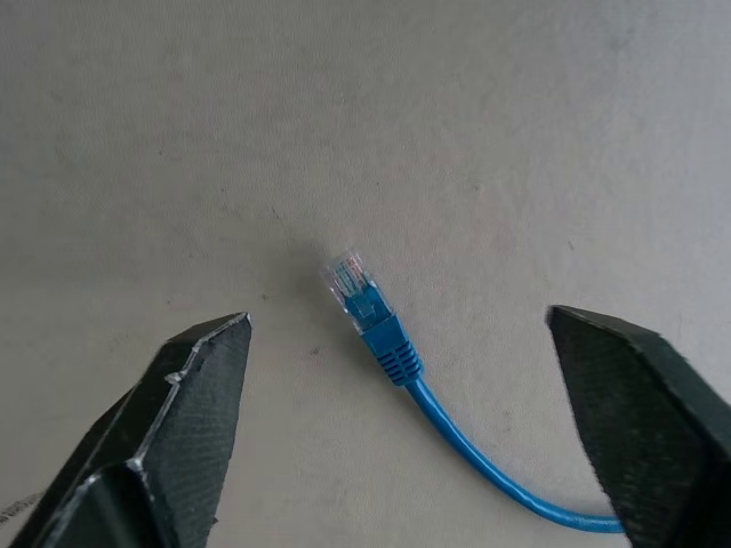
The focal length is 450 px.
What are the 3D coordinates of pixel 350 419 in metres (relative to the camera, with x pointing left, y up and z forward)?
(0.003, -0.046, 0.144)

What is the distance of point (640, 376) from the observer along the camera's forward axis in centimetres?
7.0

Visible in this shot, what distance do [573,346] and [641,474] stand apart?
0.090 feet

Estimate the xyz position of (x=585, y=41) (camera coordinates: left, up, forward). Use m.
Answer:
(-0.077, 0.081, 0.153)

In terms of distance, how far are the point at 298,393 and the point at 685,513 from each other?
101mm

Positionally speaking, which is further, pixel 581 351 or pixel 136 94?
pixel 136 94

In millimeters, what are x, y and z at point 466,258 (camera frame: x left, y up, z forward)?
(-35, 5, 149)

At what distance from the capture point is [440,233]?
146 millimetres

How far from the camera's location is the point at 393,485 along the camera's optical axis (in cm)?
14.9

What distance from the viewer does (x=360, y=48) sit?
0.440 ft

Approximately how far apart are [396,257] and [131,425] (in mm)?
96

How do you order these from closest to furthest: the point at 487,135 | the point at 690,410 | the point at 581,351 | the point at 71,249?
the point at 690,410
the point at 581,351
the point at 71,249
the point at 487,135

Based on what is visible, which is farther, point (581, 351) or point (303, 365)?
point (303, 365)

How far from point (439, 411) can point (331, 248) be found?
0.065 metres

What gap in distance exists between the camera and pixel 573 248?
160 millimetres

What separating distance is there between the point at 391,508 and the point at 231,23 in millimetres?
157

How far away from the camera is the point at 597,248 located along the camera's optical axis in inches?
6.39

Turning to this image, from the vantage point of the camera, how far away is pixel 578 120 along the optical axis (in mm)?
156

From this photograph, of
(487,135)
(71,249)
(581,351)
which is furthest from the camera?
(487,135)

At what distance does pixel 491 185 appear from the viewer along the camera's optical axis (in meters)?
0.150

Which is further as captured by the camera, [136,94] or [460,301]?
[460,301]

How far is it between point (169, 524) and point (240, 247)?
8.2 centimetres

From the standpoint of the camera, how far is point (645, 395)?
6.8 cm
